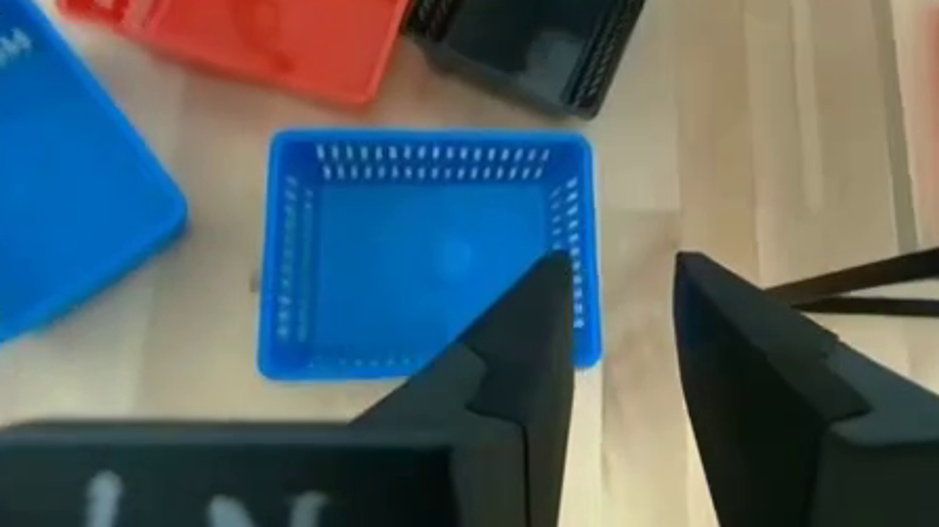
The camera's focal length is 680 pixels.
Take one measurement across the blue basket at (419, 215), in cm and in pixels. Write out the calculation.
Real span ≈ 15.2 cm
Opposite edges: (265, 255), (595, 255)
Apparent span = 595 − 265 = 330 px
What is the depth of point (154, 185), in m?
0.355
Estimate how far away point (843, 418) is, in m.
0.061
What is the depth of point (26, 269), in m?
0.334
